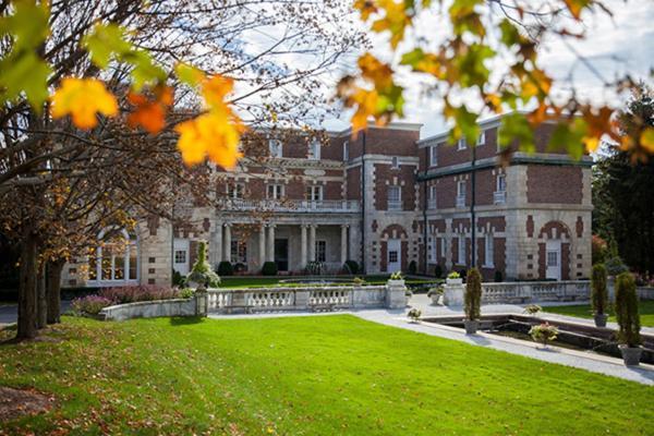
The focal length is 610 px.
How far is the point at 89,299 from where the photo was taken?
20.1 metres

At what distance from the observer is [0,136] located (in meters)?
12.5

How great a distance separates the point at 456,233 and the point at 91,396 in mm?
32199

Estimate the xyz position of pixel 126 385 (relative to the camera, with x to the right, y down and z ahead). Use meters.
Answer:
(-3.02, 2.52, 9.27)

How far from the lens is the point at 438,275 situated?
3872 centimetres

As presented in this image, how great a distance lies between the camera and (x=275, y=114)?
870 cm

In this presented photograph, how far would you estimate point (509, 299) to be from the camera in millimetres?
26312

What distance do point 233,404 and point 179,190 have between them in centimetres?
630

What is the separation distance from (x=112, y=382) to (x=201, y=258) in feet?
39.2

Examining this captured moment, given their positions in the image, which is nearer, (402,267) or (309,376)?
(309,376)

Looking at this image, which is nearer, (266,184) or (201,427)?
(201,427)

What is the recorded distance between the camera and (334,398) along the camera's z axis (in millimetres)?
10117

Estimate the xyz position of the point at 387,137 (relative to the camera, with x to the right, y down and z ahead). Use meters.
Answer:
(4.20, -5.56, 42.66)

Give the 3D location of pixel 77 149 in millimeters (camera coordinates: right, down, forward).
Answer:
(-3479, -952, 8586)

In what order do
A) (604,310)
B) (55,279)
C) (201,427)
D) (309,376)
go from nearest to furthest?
(201,427) < (309,376) < (55,279) < (604,310)

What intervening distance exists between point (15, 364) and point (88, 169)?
3949mm

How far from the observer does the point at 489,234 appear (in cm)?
3512

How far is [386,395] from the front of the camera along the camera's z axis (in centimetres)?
1051

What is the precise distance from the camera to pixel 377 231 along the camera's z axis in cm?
4216

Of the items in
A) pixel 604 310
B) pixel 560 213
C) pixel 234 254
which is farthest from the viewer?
pixel 234 254

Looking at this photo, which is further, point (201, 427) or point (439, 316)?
point (439, 316)

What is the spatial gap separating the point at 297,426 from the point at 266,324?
10.5 metres

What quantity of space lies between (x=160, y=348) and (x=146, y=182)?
13.4 ft
